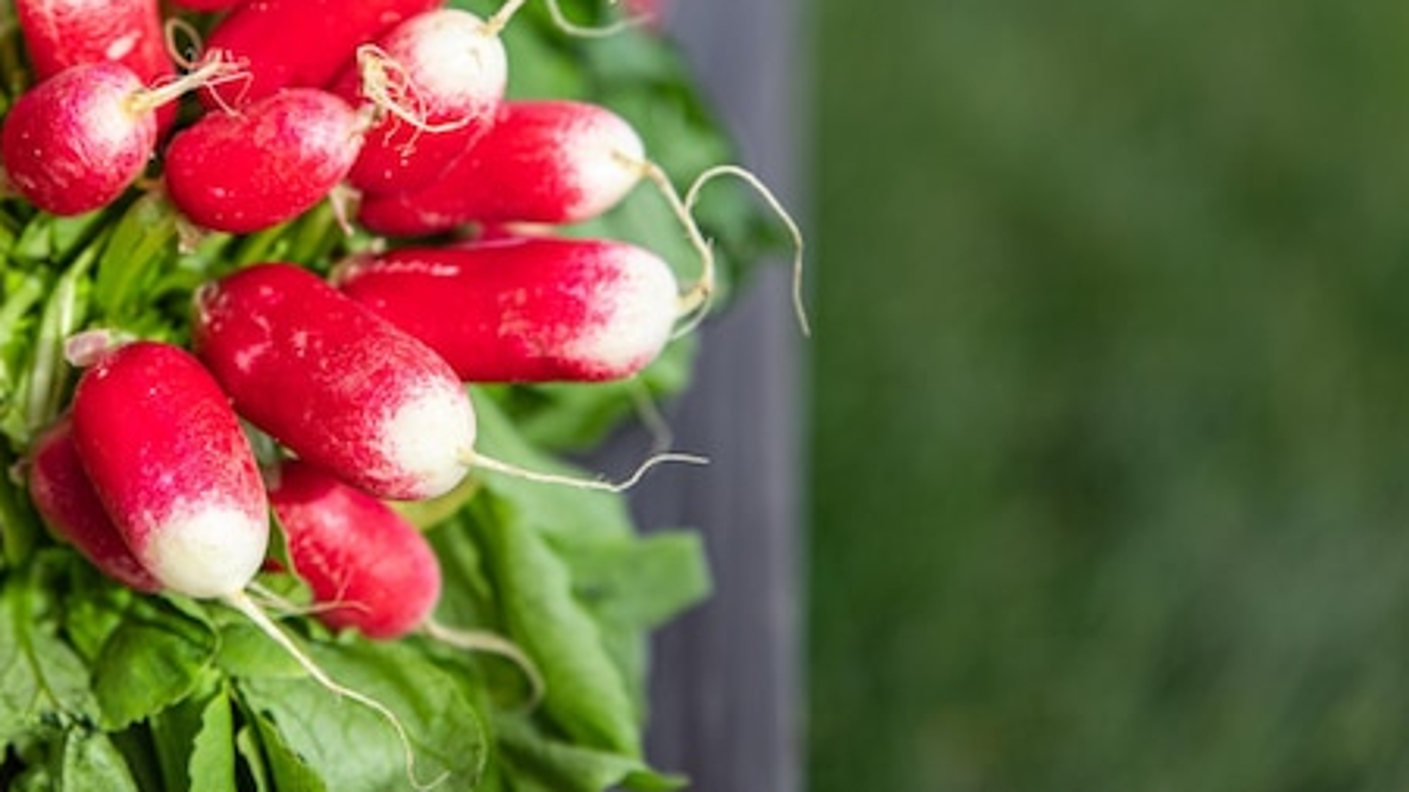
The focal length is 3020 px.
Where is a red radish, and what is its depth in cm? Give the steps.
Location: (527, 305)
Endpoints: (342, 289), (681, 314)
Span in pixels = √((681 - 342)² + (314 - 289)²) = 340 px
Actual span ≈ 4.4 cm
Depth = focal length · actual span / span in pixels = 3020 · 4.4 / 340 = 39.1 cm
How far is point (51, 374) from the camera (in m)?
0.388
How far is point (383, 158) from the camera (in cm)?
38.5
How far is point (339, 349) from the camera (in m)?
0.376
